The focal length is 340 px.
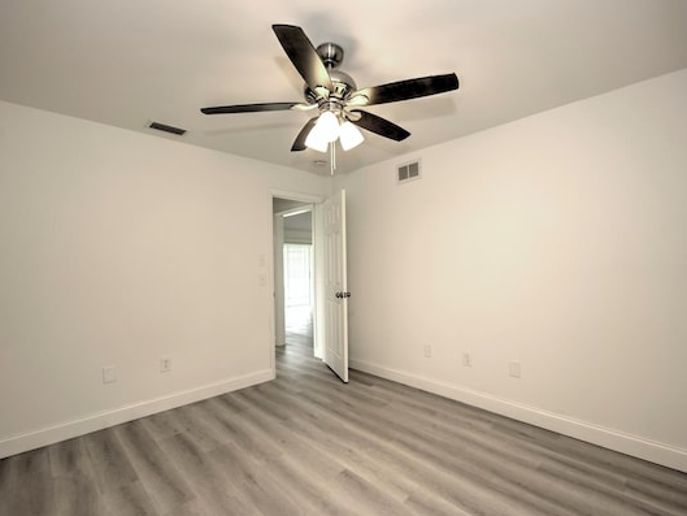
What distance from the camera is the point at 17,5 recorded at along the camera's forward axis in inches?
62.3

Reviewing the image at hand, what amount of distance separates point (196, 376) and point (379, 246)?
237 cm

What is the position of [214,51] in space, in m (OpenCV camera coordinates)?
(-0.71, -1.14, 1.89)

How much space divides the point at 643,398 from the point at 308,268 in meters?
9.09

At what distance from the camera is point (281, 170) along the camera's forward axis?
4009 millimetres

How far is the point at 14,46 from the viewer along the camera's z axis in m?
1.85

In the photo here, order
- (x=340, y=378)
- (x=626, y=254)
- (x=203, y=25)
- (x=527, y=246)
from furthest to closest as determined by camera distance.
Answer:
(x=340, y=378) → (x=527, y=246) → (x=626, y=254) → (x=203, y=25)

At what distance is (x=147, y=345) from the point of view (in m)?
3.05

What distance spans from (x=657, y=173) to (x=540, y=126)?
0.85 m

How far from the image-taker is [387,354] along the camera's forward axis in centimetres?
387

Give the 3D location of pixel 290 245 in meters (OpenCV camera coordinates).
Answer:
(-1.48, -0.36, 9.52)

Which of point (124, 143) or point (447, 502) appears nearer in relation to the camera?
point (447, 502)

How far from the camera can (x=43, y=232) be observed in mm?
2584

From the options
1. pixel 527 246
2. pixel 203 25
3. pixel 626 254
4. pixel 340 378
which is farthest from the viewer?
pixel 340 378

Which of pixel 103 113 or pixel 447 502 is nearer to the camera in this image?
pixel 447 502

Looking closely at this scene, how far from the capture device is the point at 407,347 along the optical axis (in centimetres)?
366

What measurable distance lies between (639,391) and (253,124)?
11.4ft

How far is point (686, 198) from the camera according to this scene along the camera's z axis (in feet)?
6.74

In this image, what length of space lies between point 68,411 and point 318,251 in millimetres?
2982

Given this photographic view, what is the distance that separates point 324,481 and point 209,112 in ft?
7.29

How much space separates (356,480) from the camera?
2.04m

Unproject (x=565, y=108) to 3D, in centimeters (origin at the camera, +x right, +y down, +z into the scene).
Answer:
(169, -113, 252)

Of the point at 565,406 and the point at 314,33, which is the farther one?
the point at 565,406
